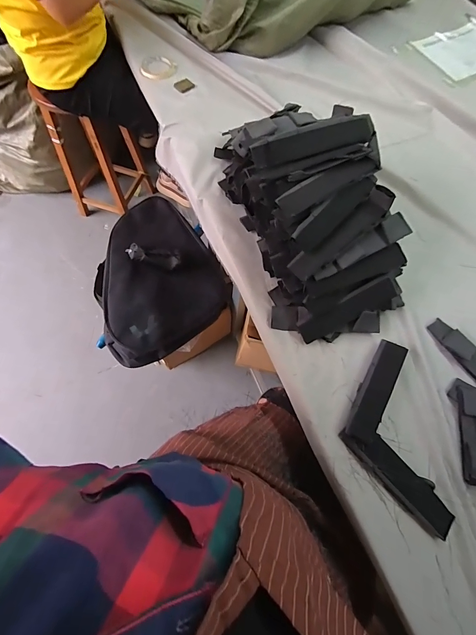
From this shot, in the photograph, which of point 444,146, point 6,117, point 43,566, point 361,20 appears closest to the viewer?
point 43,566

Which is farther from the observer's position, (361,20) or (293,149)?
(361,20)

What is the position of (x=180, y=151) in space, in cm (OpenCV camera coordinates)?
(-13.9, -40.4, 73.7)

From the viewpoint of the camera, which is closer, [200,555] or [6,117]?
[200,555]

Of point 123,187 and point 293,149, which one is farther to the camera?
point 123,187

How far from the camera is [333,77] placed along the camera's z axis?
2.939 feet

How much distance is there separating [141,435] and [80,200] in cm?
112.3

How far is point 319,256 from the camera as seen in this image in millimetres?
527

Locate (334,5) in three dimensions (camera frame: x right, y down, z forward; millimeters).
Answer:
(266, -862, 836)

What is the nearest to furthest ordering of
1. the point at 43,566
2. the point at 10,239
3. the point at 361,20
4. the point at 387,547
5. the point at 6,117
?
the point at 43,566, the point at 387,547, the point at 361,20, the point at 6,117, the point at 10,239

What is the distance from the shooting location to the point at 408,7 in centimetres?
102.4

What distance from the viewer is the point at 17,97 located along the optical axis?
1163mm

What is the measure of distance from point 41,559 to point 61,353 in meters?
1.254

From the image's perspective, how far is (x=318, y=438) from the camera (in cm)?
52.5

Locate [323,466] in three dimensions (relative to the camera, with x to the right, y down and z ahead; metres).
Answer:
(0.146, 0.254, 0.534)

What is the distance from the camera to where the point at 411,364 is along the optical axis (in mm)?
567

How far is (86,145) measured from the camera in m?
1.308

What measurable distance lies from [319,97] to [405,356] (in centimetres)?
75.6

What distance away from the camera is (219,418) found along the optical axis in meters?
0.616

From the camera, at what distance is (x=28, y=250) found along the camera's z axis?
1.474m

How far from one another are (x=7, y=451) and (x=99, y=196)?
1514 mm

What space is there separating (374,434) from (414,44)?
1.210 metres
